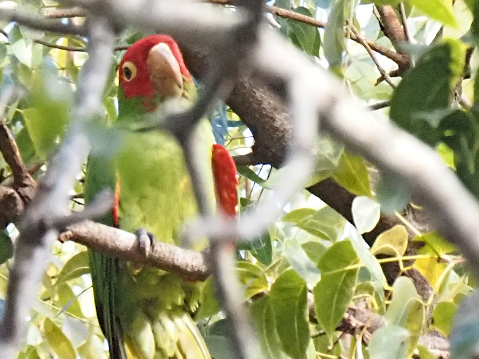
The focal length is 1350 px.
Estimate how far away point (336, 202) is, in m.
1.257
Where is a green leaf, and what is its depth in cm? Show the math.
Position in the image: (428, 91)
Endpoints: (408, 131), (452, 41)
Size in the image = √((452 − 408)² + (131 − 41)²) = 100 px
True size ≈ 6.2 cm
Depth = focal length × true size ÷ size in the image = 1350 × 6.2 ÷ 100 = 83.7 cm
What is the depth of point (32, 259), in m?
0.713
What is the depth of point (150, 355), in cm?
137.4
